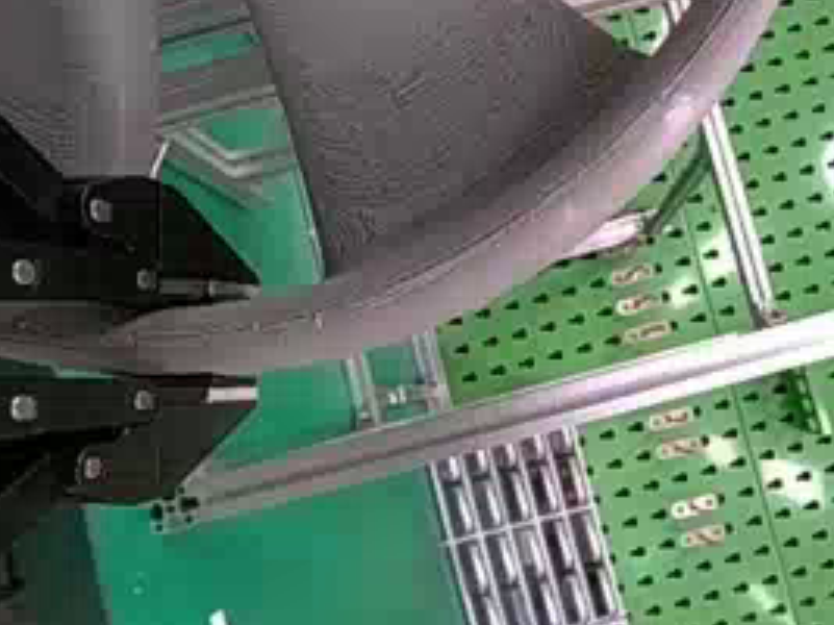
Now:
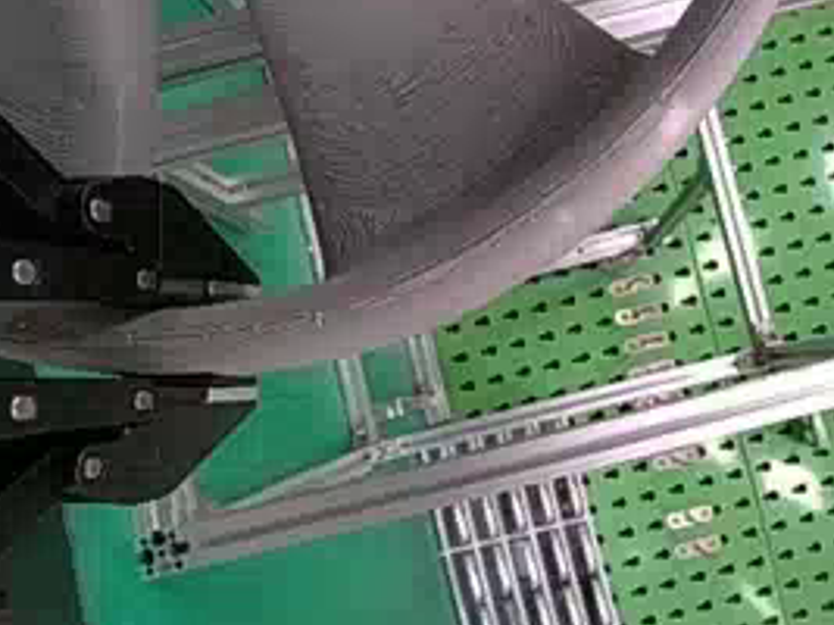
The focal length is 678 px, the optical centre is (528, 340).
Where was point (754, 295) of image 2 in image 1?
[757, 280]
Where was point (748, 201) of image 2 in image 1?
[748, 191]
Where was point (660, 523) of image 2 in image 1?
[664, 512]
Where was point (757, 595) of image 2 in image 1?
[764, 583]
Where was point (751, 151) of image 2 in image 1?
[749, 141]
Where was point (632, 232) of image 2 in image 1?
[632, 222]
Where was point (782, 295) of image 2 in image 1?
[783, 283]
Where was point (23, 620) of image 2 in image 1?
[33, 568]
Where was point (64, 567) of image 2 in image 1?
[73, 515]
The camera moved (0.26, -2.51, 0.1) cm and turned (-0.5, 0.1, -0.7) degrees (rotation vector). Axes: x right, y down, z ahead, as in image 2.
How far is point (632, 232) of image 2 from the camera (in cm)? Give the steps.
In image 1: (632, 222)
Lens distortion: small
Corrected for the turn = (632, 222) rotated by (0.5, -0.1, 0.7) degrees = (632, 217)
Disparity in y = 217 - 232 = -15 px
Pixels from centre = 217 - 340 = -123 px
Depth = (focal length * move down - pixels from centre * move ahead) / disparity = (678 * (-2.51) - (-123) * 0.1) / (-15) = (-1701.78 - (-12.3)) / (-15) = -1689.48 / (-15) = 112.6 cm
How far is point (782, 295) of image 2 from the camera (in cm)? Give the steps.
In image 1: (783, 283)
Lens distortion: small
Corrected for the turn = (783, 283) rotated by (0.5, -0.1, 0.7) degrees = (783, 280)
Disparity in y = 280 - 295 = -15 px
Pixels from centre = 280 - 340 = -60 px
Depth = (focal length * move down - pixels from centre * move ahead) / disparity = (678 * (-2.51) - (-60) * 0.1) / (-15) = (-1701.78 - (-6)) / (-15) = -1695.78 / (-15) = 113.1 cm
